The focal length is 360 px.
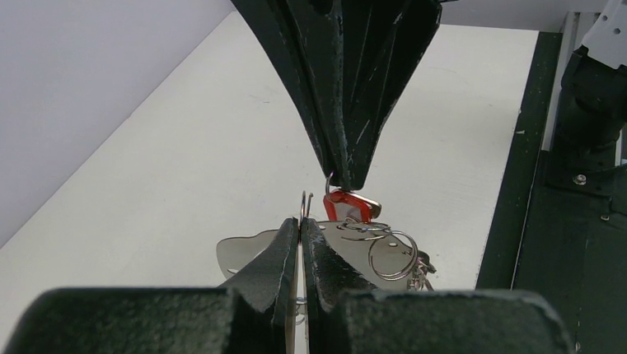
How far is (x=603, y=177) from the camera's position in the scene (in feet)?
1.462

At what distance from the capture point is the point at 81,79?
25.51 inches

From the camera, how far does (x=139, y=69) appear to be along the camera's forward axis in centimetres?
74.4

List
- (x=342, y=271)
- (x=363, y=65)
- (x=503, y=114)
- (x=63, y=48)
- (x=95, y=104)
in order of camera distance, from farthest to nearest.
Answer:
(x=95, y=104) → (x=63, y=48) → (x=503, y=114) → (x=363, y=65) → (x=342, y=271)

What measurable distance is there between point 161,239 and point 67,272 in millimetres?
156

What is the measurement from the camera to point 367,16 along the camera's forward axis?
13.2 cm

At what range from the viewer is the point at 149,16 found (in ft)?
2.402

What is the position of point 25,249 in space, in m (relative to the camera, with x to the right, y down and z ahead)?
(-0.485, 0.121, 0.584)

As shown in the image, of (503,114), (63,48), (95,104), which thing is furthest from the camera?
(95,104)

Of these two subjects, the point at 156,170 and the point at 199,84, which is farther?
the point at 199,84

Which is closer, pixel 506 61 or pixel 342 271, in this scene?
pixel 342 271

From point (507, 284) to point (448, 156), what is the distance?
193 mm

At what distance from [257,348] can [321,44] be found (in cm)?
9.6

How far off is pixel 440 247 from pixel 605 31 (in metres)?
0.287

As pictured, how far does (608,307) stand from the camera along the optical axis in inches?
14.33

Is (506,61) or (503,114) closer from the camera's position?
(503,114)

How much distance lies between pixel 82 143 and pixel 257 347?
0.776 meters

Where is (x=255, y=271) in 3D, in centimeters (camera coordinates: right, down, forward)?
(-1.5, 2.4, 8.9)

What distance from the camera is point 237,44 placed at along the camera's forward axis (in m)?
0.831

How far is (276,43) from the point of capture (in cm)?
12.1

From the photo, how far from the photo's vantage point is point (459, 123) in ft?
1.809

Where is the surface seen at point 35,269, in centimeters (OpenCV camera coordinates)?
(-44.6, 14.8, 55.4)

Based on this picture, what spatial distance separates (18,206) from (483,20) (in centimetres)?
94.1
